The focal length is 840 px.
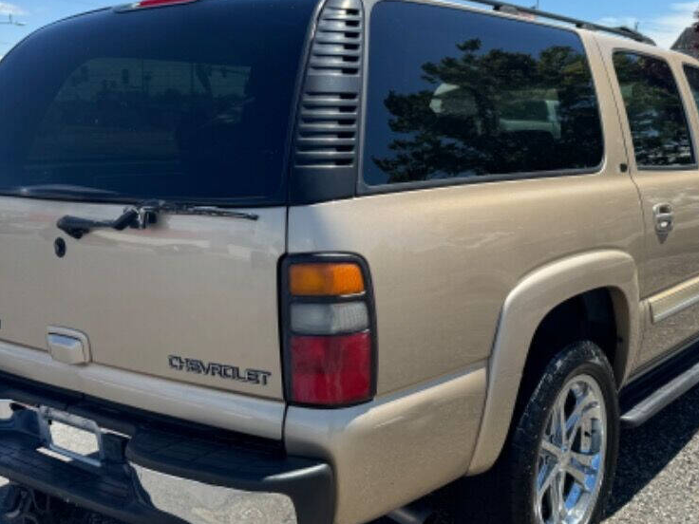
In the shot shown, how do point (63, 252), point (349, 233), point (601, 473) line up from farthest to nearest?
point (601, 473) → point (63, 252) → point (349, 233)

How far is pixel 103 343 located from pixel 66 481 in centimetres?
41

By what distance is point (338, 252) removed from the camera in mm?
2102

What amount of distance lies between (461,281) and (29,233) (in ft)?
4.32

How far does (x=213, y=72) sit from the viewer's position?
8.12 ft

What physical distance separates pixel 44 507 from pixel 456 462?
4.63 feet

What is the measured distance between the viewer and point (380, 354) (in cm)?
218

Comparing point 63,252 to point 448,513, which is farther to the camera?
point 448,513

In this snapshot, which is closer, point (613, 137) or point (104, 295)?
point (104, 295)

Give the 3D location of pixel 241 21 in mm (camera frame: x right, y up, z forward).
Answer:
(-314, 710, 2519)

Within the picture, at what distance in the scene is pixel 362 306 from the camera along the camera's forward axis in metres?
2.14

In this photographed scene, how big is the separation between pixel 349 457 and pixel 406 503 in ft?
1.14

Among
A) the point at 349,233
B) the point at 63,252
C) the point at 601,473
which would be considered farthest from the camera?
the point at 601,473

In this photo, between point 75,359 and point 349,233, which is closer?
point 349,233

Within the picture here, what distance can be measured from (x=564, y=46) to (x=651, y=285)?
3.38 ft

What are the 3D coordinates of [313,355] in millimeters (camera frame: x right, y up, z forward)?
(-86, -233, 2126)

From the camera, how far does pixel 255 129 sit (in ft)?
7.48

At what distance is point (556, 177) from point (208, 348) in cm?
136

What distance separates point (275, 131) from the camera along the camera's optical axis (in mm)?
2239

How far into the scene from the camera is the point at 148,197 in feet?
7.77

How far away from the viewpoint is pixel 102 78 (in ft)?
9.25

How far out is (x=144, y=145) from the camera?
253cm

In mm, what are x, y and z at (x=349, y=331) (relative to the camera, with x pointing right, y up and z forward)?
(3, -174, 2126)
